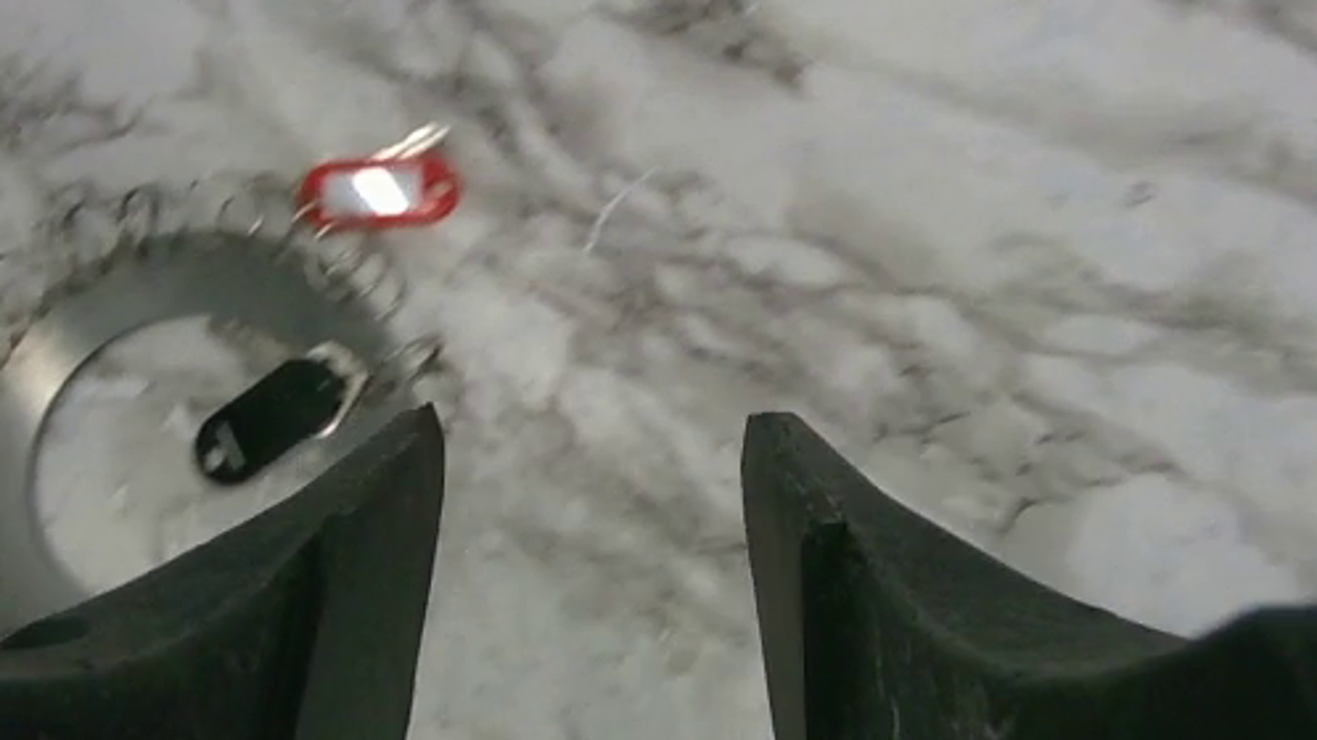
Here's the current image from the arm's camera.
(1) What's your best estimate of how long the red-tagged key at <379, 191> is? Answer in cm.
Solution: 5.1
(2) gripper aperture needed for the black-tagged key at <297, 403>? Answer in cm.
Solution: 2.1
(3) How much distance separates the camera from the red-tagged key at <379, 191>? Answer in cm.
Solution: 31.9
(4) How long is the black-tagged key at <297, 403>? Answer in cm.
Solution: 4.9
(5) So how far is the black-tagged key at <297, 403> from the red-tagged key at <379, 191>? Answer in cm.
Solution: 6.9
